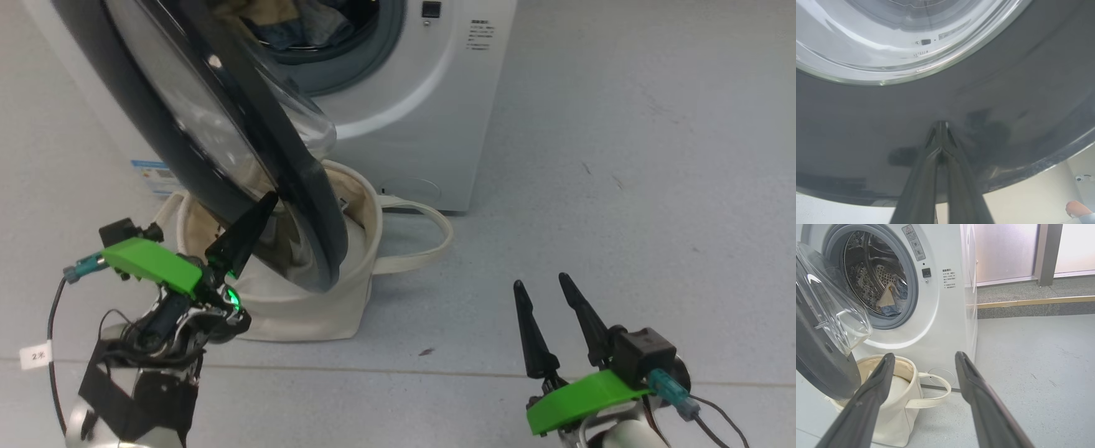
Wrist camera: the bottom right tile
### Find the distance between the raised kerb at (x=1050, y=301) and the camera. I need it in metres. Answer in JSON.
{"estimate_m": 1.022}

### Can you tell how far the basket at (x=904, y=410) is from the camera in metres? Answer in JSON.
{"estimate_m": 0.406}

### Please determine how far apart the spot at (x=903, y=361) and the basket at (x=904, y=410) are. I need it in metres. Answer in JSON.
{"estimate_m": 0.187}

